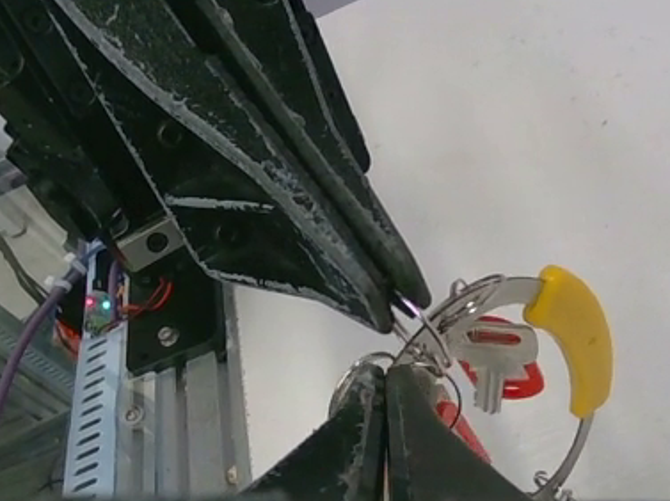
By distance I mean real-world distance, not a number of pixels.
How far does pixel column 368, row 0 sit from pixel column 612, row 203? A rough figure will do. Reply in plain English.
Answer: The distance is about 36 cm.
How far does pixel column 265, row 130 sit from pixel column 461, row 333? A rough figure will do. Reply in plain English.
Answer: The distance is about 6 cm.
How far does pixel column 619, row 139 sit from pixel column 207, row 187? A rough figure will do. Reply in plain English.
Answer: The distance is about 34 cm.
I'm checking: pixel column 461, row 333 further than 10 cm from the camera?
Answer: yes
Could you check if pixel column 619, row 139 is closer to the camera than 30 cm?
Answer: no
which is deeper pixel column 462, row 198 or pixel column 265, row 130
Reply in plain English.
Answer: pixel column 462, row 198
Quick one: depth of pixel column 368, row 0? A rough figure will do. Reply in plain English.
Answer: 67 cm.
